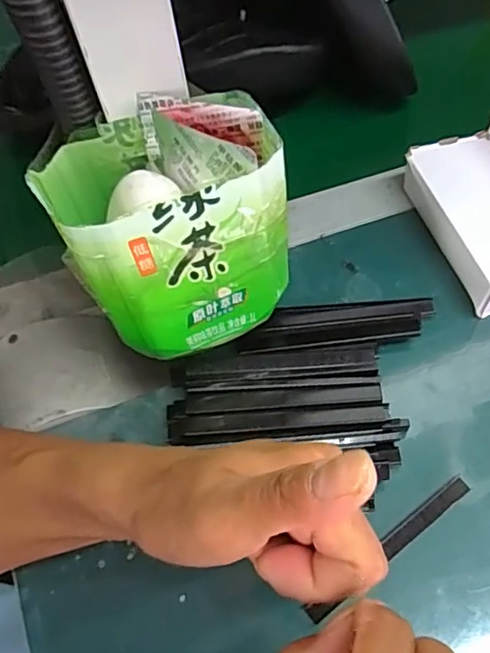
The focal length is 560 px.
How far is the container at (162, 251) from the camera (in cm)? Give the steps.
Edges: (121, 119), (232, 340)
Physical size ≈ 12.2 cm
Size in the image = √((232 − 121)² + (340 − 119)²) = 247 px
Depth = focal length × physical size ÷ size in the image = 560 × 12.2 ÷ 247 = 27.7 cm
